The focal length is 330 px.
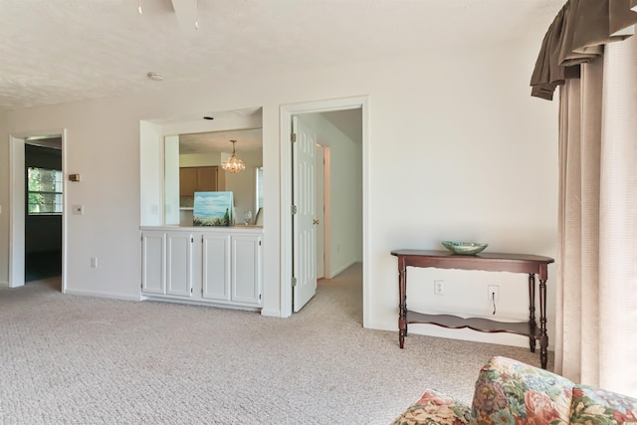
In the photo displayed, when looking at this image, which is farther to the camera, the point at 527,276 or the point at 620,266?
the point at 527,276

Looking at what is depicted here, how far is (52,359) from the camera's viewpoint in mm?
2322

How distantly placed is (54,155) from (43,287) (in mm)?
2207

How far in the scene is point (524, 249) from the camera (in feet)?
8.41

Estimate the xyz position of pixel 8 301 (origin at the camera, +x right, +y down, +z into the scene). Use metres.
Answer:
(-3.62, 1.03, 3.84)

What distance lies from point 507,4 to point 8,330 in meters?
4.69

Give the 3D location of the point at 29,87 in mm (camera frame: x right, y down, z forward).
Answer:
(-3151, -1367, 3578)

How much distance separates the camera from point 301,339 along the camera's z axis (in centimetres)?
268

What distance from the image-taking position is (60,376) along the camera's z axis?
6.85ft

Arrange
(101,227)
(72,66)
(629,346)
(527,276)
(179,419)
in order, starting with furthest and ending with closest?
1. (101,227)
2. (72,66)
3. (527,276)
4. (179,419)
5. (629,346)

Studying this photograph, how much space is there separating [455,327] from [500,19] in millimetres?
2216

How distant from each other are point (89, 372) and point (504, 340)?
3005mm

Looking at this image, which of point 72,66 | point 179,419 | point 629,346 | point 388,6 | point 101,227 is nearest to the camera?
point 629,346

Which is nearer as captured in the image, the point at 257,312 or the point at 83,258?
the point at 257,312

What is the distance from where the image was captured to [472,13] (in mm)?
2242

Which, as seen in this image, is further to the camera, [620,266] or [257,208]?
[257,208]

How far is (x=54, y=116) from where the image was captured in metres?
4.21

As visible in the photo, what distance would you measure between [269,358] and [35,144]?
543 cm

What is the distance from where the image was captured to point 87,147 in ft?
13.3

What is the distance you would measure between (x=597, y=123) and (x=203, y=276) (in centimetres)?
344

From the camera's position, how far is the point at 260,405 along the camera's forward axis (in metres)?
1.78

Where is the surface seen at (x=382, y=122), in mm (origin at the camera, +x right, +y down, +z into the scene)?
(571, -797, 2922)

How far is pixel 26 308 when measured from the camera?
3.57 m
